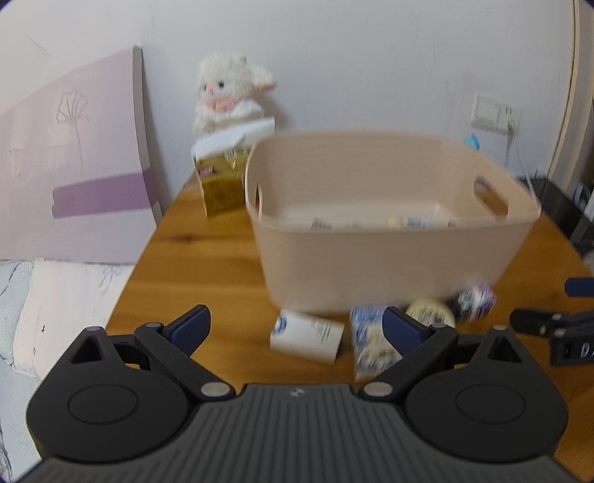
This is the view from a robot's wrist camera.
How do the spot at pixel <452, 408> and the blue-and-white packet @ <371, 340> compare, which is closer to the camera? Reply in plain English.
The spot at pixel <452, 408> is in front.

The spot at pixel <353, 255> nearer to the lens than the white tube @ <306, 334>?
Yes.

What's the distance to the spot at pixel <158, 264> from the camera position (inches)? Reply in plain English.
Its depth is about 12.7 in.

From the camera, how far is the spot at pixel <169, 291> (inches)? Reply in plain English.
11.4 in from the camera.

